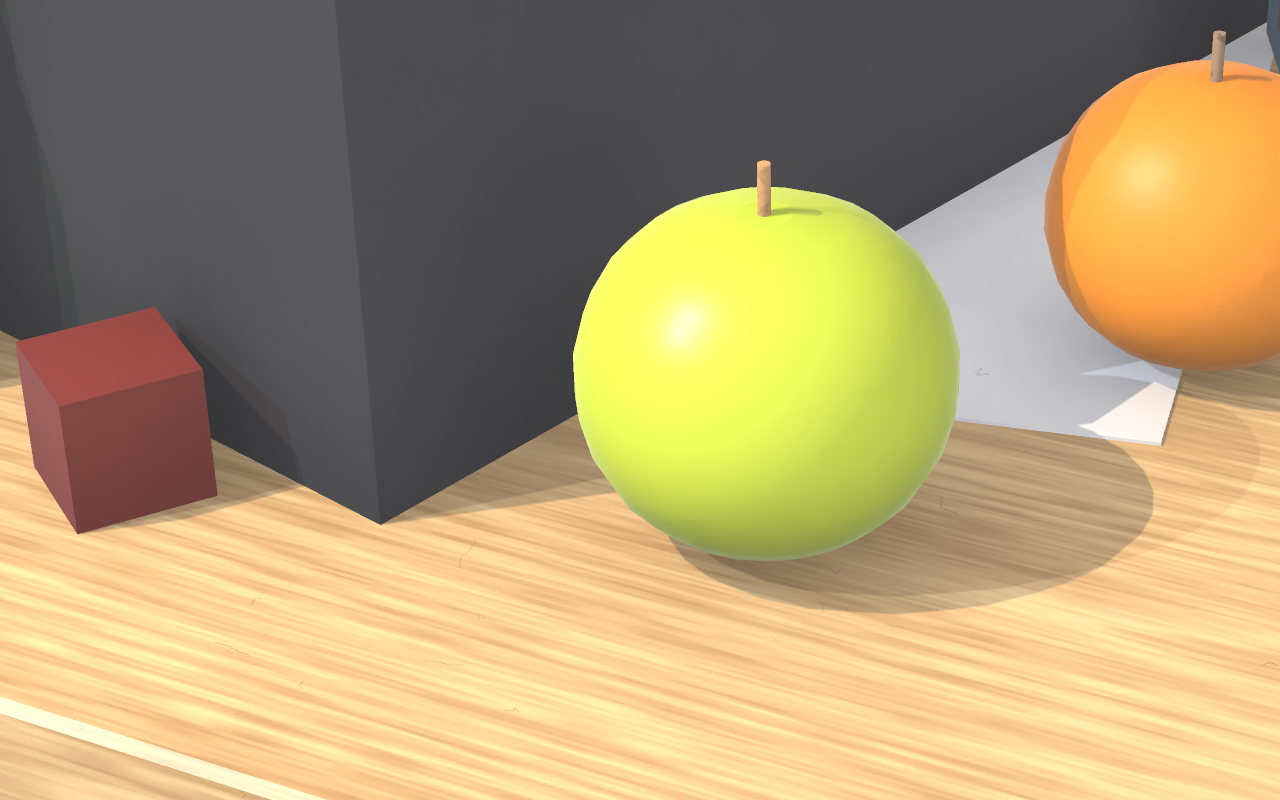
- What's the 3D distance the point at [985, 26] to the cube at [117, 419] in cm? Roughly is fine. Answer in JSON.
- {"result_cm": 23}
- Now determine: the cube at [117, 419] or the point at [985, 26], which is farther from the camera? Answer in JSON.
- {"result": "point at [985, 26]"}
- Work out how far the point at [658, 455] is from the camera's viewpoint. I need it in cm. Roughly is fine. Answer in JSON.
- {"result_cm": 55}
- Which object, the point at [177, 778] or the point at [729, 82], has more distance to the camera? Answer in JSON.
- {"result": "point at [729, 82]"}
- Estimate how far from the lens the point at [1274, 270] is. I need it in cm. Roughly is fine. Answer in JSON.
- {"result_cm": 60}
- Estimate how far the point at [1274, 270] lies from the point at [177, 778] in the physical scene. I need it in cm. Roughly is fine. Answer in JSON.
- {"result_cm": 23}
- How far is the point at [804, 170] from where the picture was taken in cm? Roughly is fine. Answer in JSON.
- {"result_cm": 66}
